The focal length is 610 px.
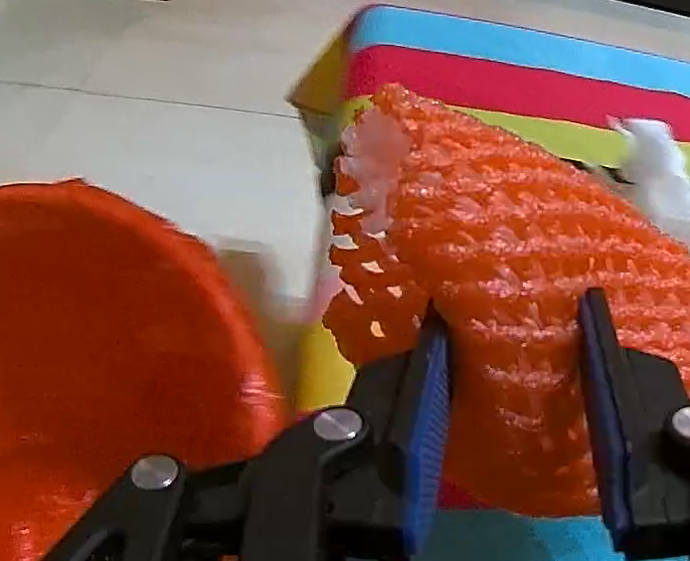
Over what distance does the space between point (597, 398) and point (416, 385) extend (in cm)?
2.7

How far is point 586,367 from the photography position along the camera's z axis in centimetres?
9.5

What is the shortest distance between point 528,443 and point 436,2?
4.867 feet

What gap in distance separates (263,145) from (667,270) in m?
0.926

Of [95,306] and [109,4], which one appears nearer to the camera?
[95,306]

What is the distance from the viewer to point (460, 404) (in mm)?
110

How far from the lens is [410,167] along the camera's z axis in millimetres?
112

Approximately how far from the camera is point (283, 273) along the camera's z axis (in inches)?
33.18

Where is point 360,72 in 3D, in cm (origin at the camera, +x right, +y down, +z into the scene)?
(0.7, -13.9, 39.9)

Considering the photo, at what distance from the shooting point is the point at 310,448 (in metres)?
0.080

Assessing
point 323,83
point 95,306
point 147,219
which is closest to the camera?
point 147,219

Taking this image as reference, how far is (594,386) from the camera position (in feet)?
0.288

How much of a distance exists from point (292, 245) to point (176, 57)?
53.1 cm

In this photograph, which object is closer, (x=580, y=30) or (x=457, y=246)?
(x=457, y=246)

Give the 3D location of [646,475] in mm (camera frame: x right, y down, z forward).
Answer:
(35, 26, 68)

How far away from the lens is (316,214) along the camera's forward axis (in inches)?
36.08

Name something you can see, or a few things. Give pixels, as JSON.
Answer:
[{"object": "orange foam net", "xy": [542, 262]}]

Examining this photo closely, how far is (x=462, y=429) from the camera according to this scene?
0.368ft
